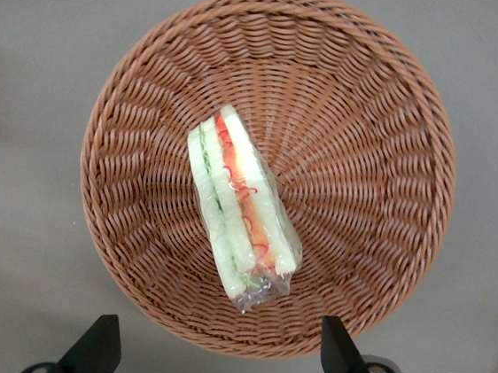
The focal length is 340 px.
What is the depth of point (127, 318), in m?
0.362
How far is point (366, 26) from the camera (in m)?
0.237
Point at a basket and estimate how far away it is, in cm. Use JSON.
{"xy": [379, 170], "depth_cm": 30.2}
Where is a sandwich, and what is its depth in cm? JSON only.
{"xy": [242, 215], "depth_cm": 22.4}
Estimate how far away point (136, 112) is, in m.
0.281
